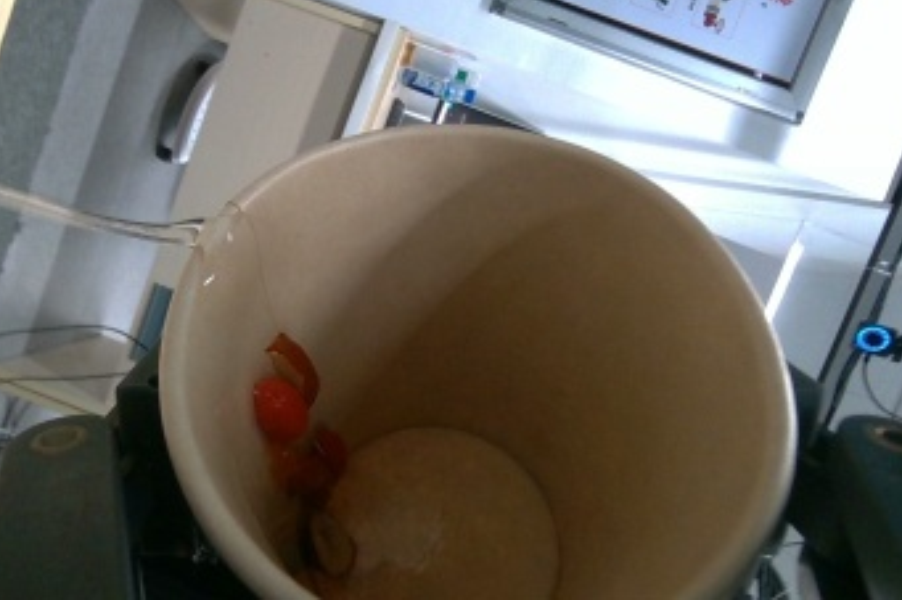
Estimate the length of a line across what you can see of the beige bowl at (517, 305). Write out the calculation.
Physical span ≈ 7.6 cm
Opposite edges: (162, 360), (781, 365)
Apparent span = √((781 − 162)² + (365 − 360)²) = 619 px
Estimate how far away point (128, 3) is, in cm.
151.4
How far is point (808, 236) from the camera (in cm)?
179.5
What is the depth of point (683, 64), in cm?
137.5
